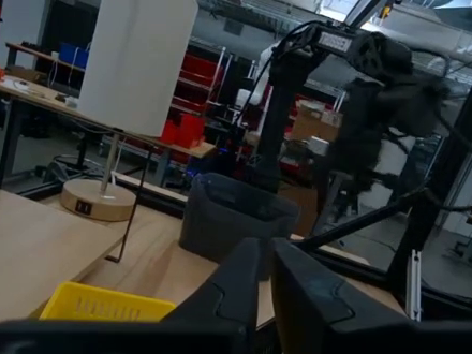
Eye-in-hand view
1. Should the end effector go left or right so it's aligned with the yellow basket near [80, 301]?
Left
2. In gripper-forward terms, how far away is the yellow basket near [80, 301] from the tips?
Approx. 6.8 inches
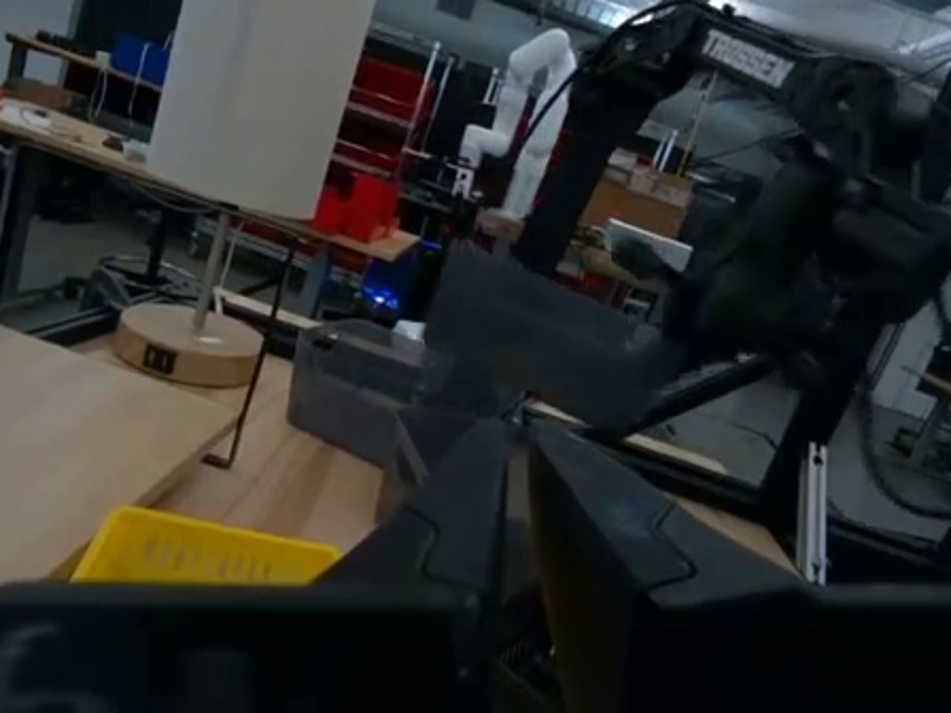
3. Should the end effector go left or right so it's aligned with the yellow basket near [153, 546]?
Left
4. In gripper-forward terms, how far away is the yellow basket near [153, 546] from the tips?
Approx. 6.8 inches
